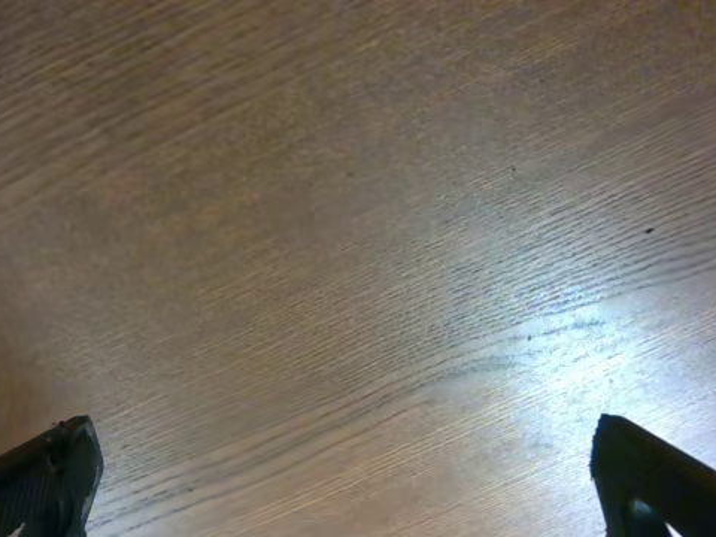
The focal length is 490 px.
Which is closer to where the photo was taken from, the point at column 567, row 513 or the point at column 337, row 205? the point at column 337, row 205
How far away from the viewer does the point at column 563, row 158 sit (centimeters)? 22.1 cm
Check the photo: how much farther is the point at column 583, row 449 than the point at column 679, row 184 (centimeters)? 4.5 cm
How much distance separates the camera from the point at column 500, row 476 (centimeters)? 27.6 cm
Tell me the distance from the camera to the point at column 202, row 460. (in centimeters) 24.3 cm
